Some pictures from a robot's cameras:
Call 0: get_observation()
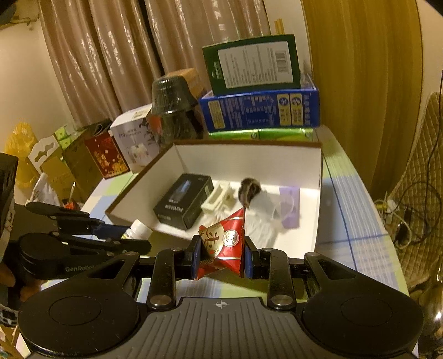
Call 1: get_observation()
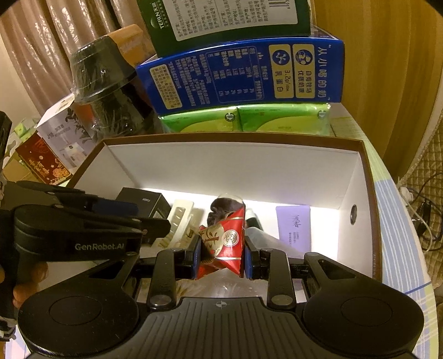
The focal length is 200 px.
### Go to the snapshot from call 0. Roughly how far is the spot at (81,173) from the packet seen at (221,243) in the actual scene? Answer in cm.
~134.8 cm

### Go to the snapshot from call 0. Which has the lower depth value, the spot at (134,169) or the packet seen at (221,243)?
The packet seen at (221,243)

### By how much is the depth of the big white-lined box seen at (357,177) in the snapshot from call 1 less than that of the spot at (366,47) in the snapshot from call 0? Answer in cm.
24.8 cm

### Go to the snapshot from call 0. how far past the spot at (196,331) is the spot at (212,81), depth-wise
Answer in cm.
~38.7 cm

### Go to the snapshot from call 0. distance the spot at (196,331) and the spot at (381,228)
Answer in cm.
~40.7 cm

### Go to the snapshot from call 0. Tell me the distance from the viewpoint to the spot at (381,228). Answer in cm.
~30.4 cm

